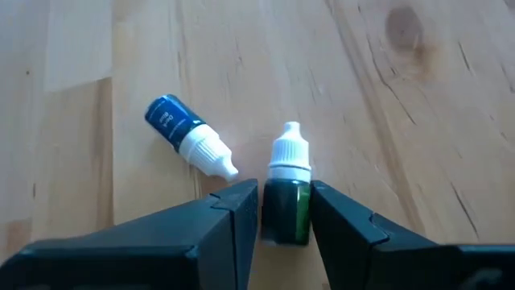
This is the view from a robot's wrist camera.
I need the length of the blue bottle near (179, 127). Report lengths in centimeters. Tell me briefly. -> Roughly 4.8 cm at its longest.
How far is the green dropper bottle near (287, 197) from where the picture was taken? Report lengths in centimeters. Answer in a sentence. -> I'd estimate 9.6 cm.
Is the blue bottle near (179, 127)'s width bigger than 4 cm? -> No
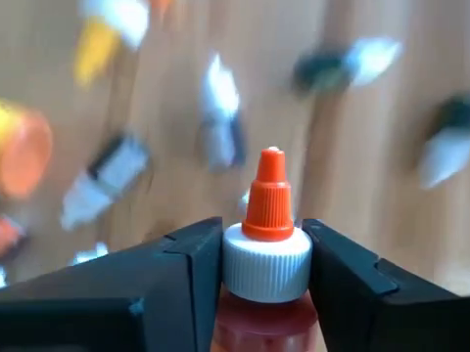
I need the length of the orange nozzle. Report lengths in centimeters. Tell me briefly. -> Roughly 2.6 cm at its longest.
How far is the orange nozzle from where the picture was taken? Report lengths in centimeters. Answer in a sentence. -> I'd estimate 8.9 cm.
